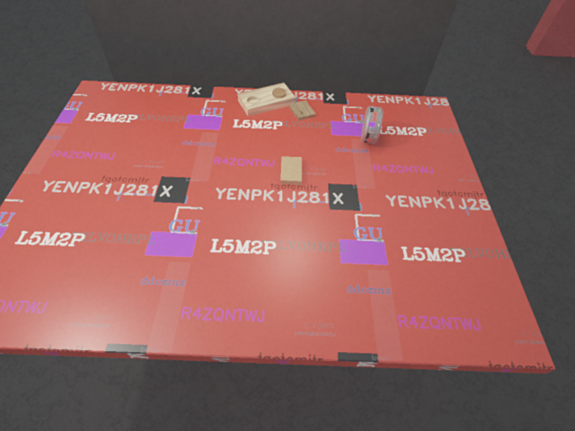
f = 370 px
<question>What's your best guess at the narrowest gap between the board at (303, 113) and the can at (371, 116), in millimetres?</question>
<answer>124</answer>
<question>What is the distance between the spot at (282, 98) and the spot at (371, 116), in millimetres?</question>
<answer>255</answer>
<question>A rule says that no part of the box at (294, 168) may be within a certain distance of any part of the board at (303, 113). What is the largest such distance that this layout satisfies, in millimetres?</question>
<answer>147</answer>
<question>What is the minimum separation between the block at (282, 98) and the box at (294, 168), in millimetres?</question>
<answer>182</answer>
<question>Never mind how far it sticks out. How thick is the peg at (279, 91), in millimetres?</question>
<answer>37</answer>
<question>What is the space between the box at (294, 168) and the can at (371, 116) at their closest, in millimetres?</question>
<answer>154</answer>
